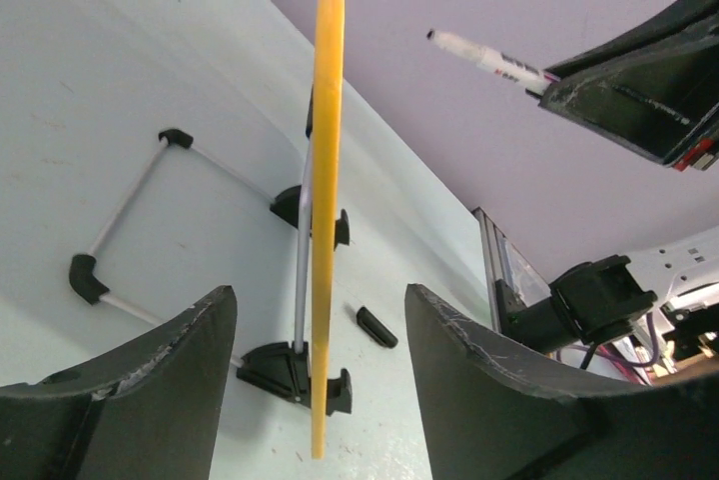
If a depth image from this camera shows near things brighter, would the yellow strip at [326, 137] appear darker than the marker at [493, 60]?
no
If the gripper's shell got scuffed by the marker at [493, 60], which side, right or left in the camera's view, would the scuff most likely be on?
right
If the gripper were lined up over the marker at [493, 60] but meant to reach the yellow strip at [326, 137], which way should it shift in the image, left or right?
left
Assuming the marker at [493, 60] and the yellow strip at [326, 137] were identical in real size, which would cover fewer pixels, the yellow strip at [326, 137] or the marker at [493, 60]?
the marker
